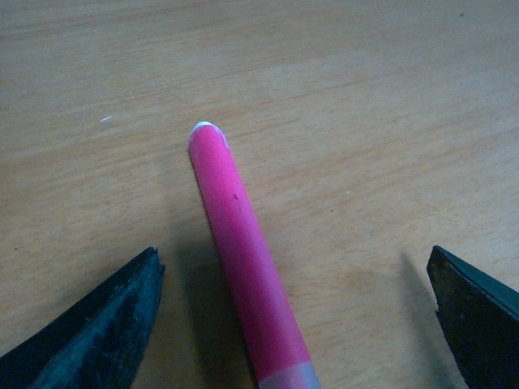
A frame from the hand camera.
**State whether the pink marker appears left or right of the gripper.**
left

